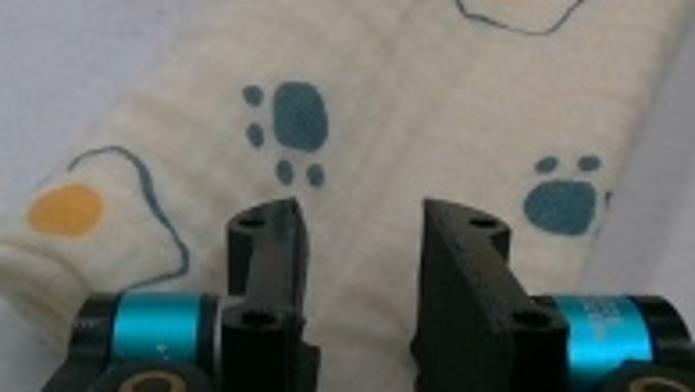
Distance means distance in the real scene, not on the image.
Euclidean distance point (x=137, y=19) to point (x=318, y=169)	5.9 centimeters
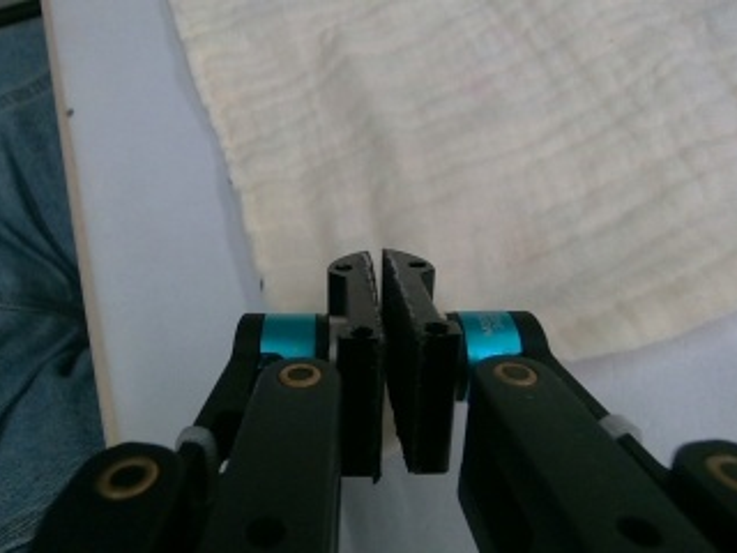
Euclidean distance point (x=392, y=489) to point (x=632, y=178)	9.7 centimeters
